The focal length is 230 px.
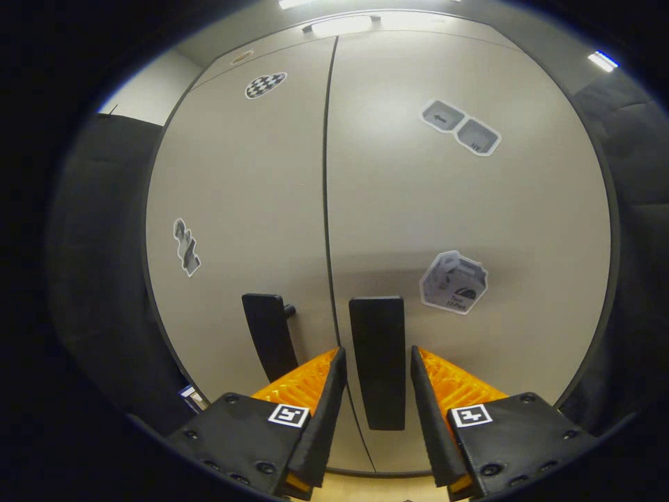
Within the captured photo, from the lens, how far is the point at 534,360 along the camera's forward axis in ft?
0.453

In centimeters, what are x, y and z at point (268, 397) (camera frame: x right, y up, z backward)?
(-3.7, -7.9, -8.4)

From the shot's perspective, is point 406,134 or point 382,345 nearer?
point 382,345

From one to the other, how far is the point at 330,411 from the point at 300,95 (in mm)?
266

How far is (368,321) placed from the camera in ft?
0.408

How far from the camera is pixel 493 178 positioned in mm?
133

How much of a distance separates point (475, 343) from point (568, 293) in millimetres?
117

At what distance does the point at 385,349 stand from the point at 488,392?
0.233 feet

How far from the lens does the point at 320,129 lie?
0.528 feet

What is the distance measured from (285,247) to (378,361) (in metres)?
0.119

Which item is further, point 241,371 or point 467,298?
point 241,371

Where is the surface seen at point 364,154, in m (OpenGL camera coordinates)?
(0.019, 0.083, -0.155)

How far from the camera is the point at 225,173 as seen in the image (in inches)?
7.27

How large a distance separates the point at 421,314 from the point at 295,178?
0.157 meters

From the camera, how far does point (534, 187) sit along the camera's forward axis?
0.403ft

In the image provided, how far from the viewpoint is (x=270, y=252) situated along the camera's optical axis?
0.181 m

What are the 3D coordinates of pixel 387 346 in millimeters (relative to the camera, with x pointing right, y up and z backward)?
(30, -68, -125)

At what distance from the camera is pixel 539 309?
0.437 ft

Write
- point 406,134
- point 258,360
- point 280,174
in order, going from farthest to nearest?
point 258,360
point 280,174
point 406,134

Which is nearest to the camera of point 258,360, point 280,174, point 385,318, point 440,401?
point 440,401

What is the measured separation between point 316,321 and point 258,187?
0.136 metres

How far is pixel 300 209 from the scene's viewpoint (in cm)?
17.2

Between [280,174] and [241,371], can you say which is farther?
[241,371]
